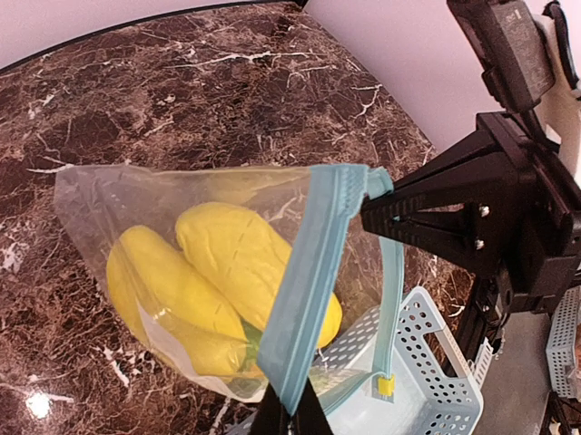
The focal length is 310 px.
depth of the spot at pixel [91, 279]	0.245 metres
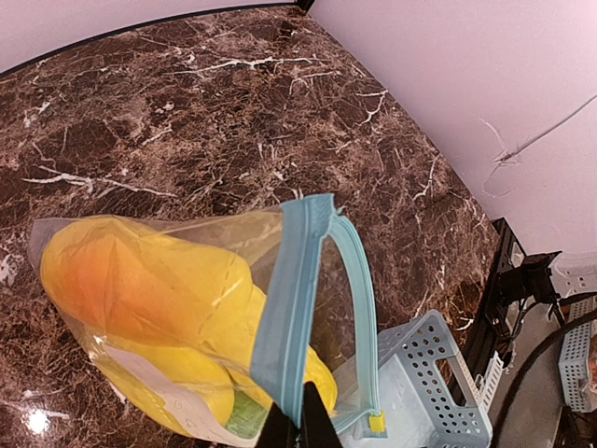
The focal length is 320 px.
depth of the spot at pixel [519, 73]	0.474 metres
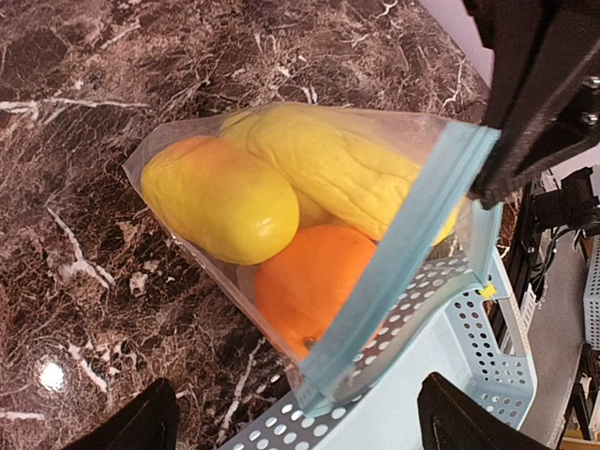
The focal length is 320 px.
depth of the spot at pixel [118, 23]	0.217 metres
